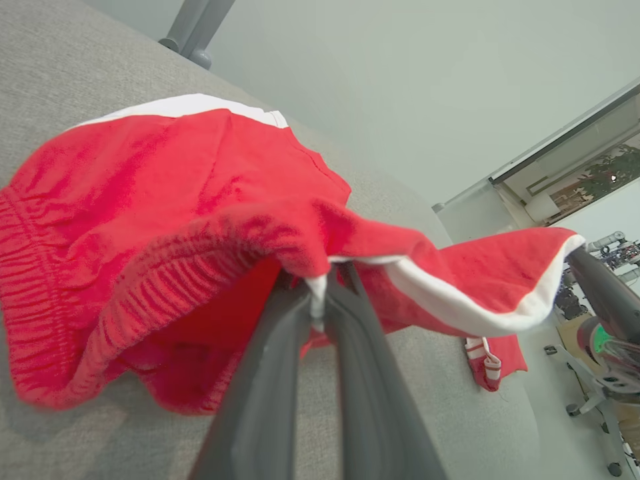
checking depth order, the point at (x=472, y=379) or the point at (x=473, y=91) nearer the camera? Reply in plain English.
Checking the point at (x=472, y=379) against the point at (x=473, y=91), the one with less depth is the point at (x=472, y=379).

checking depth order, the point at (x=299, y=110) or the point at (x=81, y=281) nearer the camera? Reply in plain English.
Checking the point at (x=299, y=110) against the point at (x=81, y=281), the one with less depth is the point at (x=81, y=281).

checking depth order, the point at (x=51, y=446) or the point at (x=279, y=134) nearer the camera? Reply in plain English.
Checking the point at (x=51, y=446) against the point at (x=279, y=134), the one with less depth is the point at (x=51, y=446).

